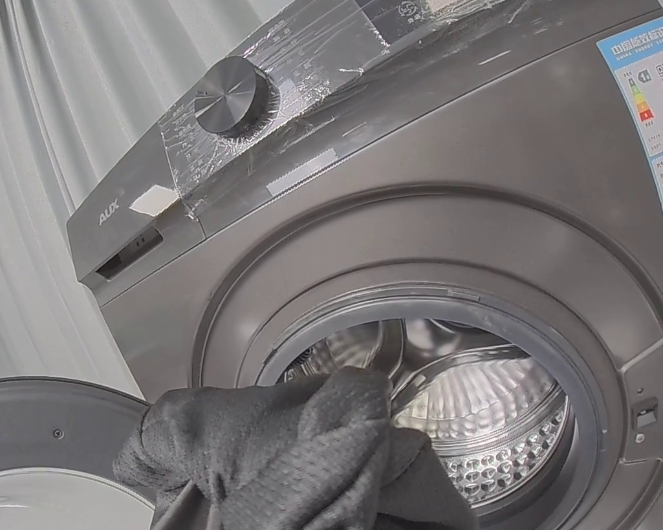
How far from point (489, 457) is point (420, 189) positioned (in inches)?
19.03

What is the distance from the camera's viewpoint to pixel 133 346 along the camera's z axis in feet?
1.127

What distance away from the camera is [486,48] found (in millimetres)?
181

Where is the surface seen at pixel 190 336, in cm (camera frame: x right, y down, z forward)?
(-13.8, 7.2, 30.8)

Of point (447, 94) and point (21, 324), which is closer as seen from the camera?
point (447, 94)

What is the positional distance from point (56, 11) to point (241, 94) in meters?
1.463

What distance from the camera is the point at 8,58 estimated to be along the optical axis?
0.947 metres

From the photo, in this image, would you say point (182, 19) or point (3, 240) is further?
point (3, 240)

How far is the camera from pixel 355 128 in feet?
0.708

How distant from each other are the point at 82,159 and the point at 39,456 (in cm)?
109.5

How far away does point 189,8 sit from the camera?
0.737 m

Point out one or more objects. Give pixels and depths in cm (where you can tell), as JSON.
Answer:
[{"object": "black knitted garment", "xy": [295, 462]}, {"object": "ribbed steel drum", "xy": [488, 410], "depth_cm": 52.9}]

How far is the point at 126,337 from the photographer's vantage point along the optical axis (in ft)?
1.129

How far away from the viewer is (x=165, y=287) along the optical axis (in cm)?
30.1

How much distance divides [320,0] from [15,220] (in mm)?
1726

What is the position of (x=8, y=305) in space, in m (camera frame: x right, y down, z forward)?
(-1.763, 0.209, 1.298)

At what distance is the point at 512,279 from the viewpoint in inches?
8.76

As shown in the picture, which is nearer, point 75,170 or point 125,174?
point 125,174
